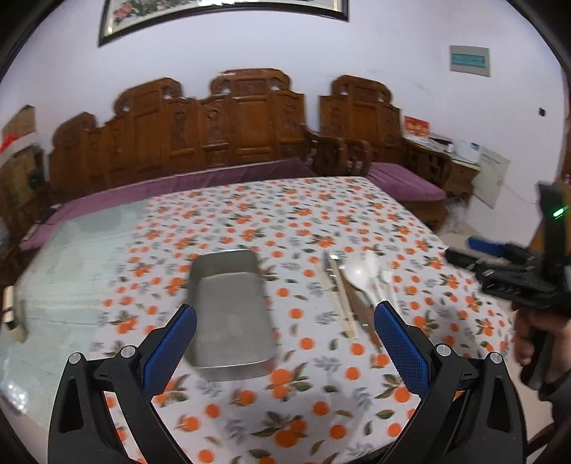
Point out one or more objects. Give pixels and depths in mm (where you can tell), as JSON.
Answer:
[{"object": "table", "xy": [71, 271]}, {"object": "white spoon", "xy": [357, 275], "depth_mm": 409}, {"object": "orange-print cloth", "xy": [286, 410], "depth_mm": 216}, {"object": "gray metal tin", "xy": [230, 311], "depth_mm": 337}]

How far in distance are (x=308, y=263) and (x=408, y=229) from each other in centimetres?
33.0

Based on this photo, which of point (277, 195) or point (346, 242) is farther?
point (277, 195)

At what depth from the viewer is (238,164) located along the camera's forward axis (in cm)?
131.3

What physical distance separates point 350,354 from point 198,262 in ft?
0.958

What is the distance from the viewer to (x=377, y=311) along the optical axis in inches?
4.32

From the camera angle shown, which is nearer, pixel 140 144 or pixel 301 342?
pixel 301 342

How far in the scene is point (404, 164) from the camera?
1.458m

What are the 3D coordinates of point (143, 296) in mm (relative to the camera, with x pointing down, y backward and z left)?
(103, -350, 272)

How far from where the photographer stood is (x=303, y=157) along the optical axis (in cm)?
137.1

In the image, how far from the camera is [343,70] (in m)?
1.167

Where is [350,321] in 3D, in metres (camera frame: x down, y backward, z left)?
(0.127, -0.328, -0.105)

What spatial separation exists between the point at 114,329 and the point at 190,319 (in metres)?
0.330

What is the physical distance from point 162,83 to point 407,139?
1.829 meters

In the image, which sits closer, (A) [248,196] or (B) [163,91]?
(A) [248,196]

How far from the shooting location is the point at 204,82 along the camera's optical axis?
105.9 centimetres

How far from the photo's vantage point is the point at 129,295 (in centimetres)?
34.7

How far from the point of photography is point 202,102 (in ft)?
3.645
